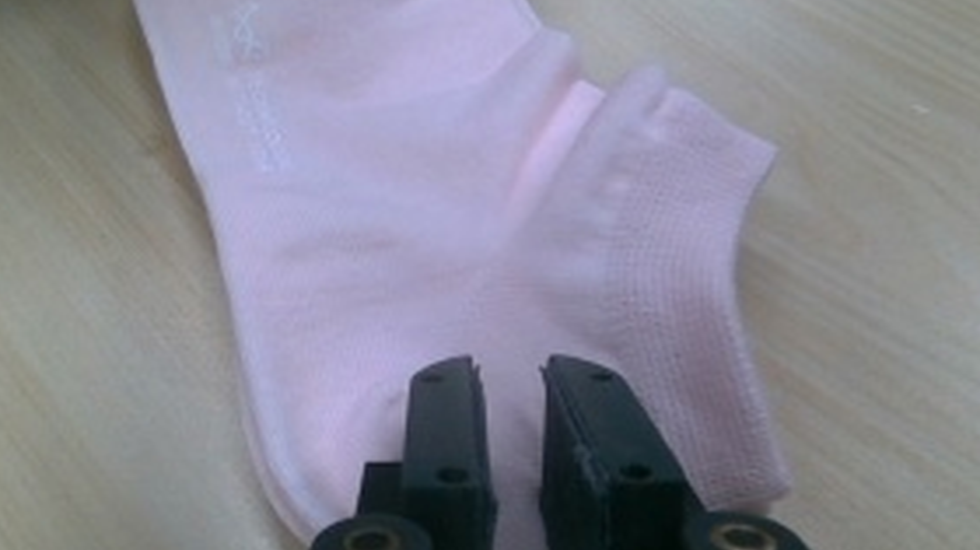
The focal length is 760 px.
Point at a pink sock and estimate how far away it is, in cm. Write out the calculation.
Location: (467, 208)
Edge pixels: (231, 300), (767, 161)
Size in pixels = √((767 - 231)² + (300 - 161)²) = 554 px
True size ≈ 9.6 cm
Distance from the camera = focal length × true size / size in pixels = 760 × 9.6 / 554 = 13.2 cm
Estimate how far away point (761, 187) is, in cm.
14.7
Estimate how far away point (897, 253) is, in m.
0.14
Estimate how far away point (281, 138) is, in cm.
14.8
